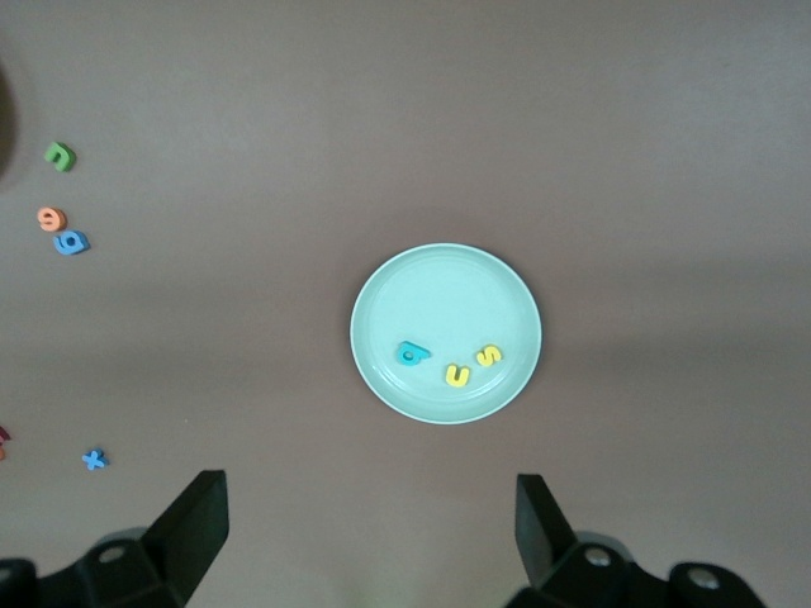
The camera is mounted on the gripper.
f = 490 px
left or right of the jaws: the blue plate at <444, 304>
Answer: right
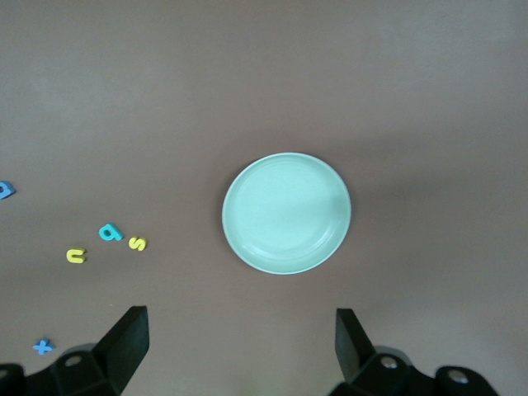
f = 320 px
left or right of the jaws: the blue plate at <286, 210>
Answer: right
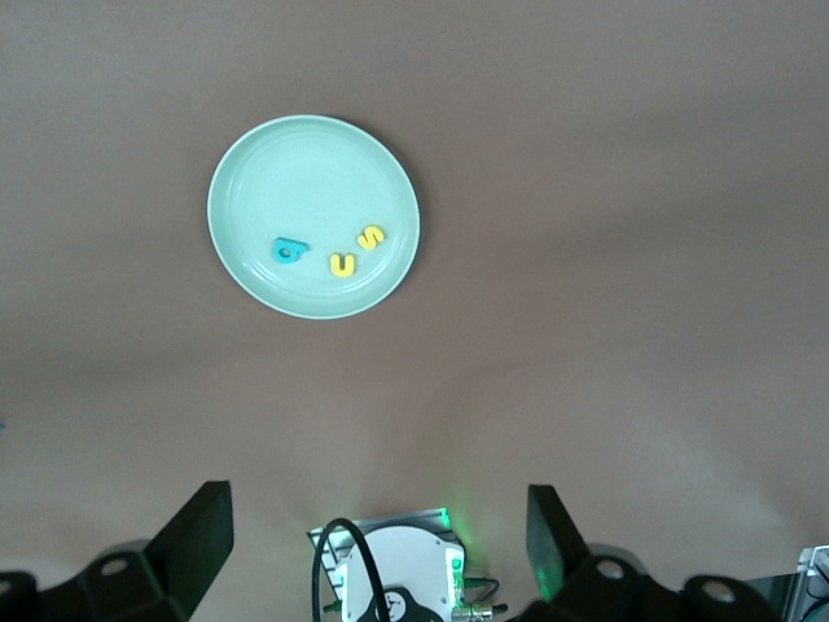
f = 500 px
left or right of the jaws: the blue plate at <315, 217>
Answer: left
